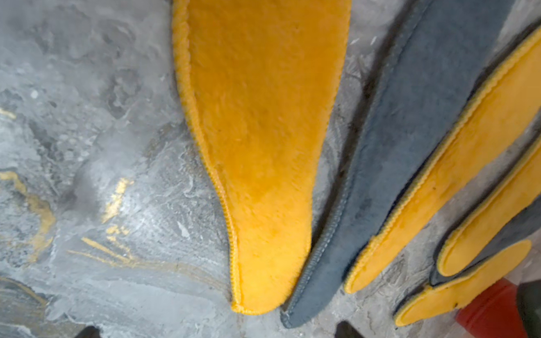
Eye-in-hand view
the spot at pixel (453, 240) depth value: 29 cm
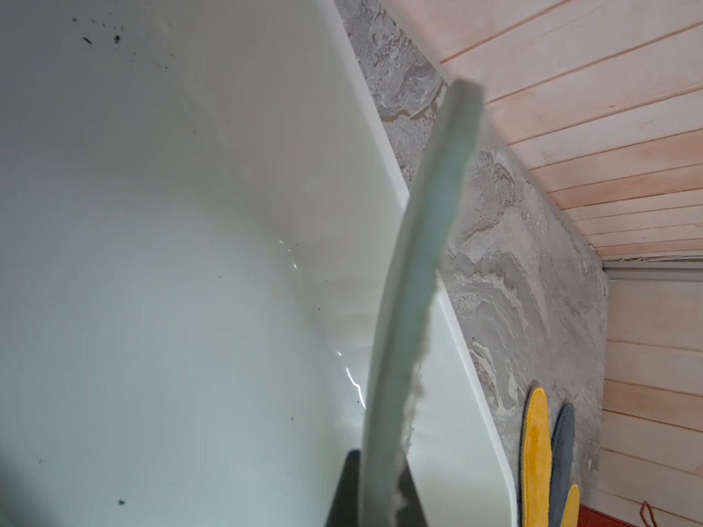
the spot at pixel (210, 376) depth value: 16 cm
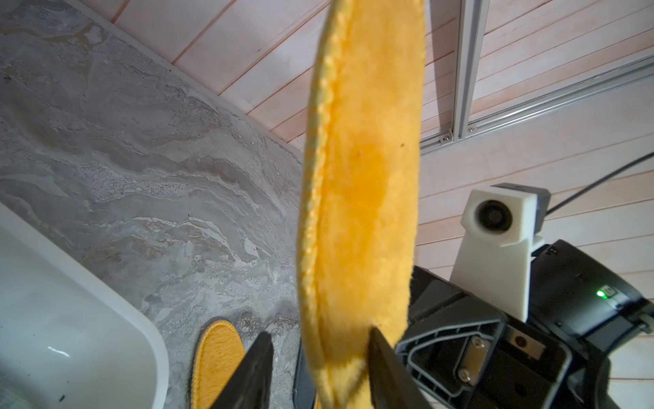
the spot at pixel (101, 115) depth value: 22 cm
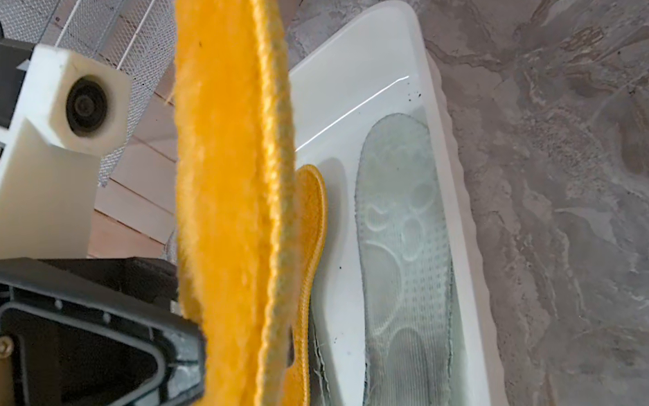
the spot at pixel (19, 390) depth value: 12 cm
